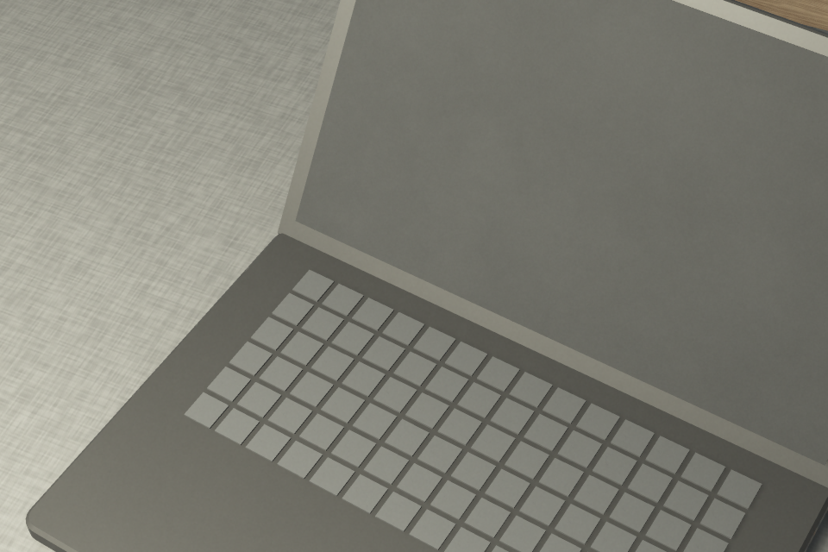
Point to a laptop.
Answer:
(508, 303)

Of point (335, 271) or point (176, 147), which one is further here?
point (176, 147)

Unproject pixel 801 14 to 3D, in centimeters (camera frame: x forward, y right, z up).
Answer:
(230.4, 56.8, 38.3)

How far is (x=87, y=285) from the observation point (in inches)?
33.86

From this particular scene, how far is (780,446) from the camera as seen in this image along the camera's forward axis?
759 mm

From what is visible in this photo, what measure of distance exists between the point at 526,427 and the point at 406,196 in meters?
0.139

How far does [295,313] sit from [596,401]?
16.5 cm

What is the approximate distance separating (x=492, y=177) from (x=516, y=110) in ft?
0.120

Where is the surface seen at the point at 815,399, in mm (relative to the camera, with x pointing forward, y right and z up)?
(746, 191, -59)

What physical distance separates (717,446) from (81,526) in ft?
1.014

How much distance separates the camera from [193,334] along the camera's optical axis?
0.821 m

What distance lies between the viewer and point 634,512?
0.744 m

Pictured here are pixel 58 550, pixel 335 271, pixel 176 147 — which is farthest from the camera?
pixel 176 147

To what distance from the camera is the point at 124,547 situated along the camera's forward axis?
740mm

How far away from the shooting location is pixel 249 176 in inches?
35.87

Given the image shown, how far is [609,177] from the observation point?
2.535ft

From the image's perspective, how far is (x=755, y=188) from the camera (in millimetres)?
740

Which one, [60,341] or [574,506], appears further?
[60,341]
